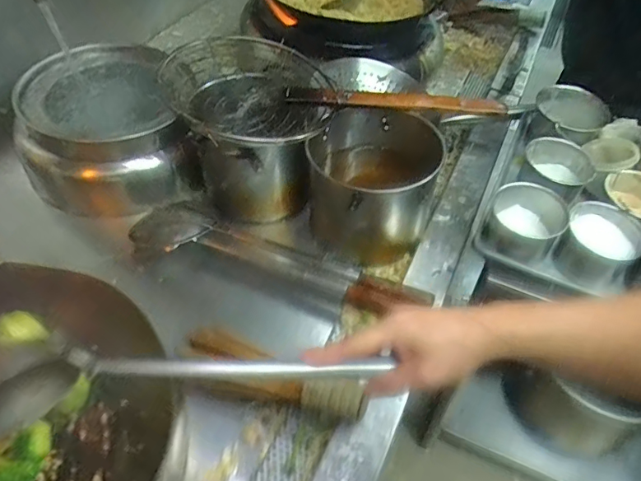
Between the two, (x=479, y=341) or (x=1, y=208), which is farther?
(x=1, y=208)

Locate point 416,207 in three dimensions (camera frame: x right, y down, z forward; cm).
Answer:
(16.8, -5.7, 85.0)

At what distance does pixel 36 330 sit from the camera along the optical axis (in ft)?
1.806

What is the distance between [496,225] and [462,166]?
337 mm

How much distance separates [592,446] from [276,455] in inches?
37.28

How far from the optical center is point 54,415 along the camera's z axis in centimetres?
57.5

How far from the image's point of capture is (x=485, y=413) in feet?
4.297

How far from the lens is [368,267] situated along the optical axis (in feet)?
3.015

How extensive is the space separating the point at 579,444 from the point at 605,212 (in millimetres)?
744

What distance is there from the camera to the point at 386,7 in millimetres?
1267

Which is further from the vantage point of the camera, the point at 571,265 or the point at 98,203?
the point at 98,203

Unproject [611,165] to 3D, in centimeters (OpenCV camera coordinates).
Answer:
(51.9, -13.3, 85.1)

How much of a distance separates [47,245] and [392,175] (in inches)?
27.04

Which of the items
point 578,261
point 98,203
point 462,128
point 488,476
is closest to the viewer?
point 578,261

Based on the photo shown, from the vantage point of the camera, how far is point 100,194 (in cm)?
98.4

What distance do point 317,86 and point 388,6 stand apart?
0.499 meters

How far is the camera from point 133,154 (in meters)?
0.949

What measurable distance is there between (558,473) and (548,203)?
864 millimetres

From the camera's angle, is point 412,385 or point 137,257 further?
point 137,257

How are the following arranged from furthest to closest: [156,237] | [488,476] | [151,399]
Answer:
[488,476] → [156,237] → [151,399]

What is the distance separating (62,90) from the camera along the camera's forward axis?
96.1 cm

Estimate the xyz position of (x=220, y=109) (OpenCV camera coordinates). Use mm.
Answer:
(-182, -240, 915)

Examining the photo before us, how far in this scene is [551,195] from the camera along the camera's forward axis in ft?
2.688
